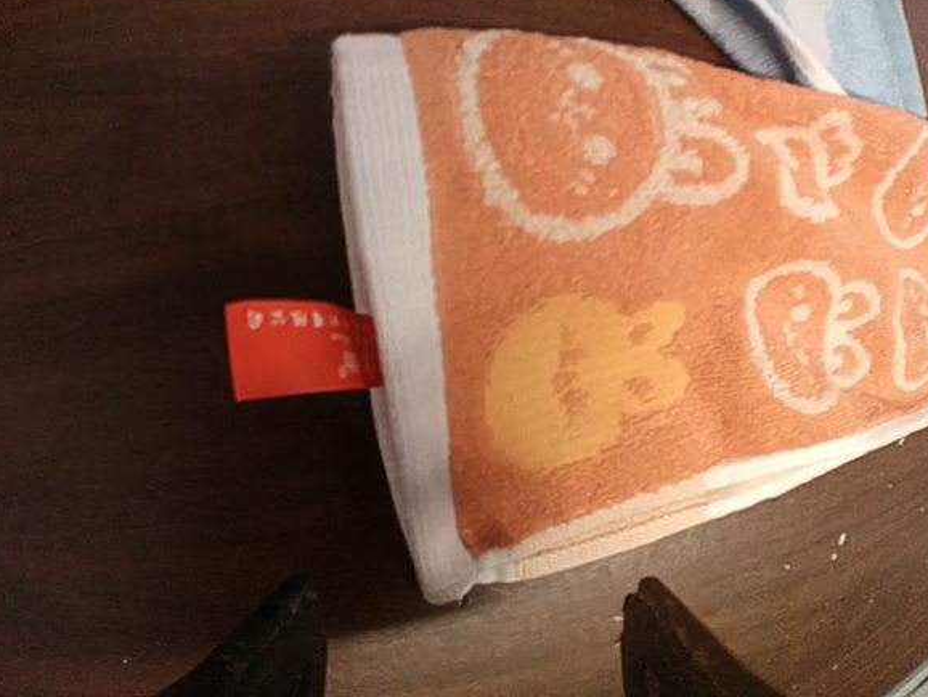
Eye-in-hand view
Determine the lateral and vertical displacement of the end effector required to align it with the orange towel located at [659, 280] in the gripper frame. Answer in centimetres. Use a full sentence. In the gripper frame, pointing the fingers straight at the orange towel located at [659, 280] calls for a shift of 4.1 centimetres to the right and 4.9 centimetres up.
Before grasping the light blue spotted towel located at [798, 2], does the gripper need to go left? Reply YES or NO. NO
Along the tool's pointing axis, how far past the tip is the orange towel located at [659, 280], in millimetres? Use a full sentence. In the pointing direction, the distance still to close between the jaws and the orange towel located at [659, 280] is 46 millimetres.
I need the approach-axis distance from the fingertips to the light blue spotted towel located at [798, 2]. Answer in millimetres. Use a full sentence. The axial distance from the jaws to the light blue spotted towel located at [798, 2] is 103 millimetres.
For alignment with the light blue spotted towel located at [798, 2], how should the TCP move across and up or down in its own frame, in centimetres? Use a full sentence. To line the gripper up with the light blue spotted towel located at [798, 2] in its own frame, it should move 10.7 centimetres to the right and 12.9 centimetres up.
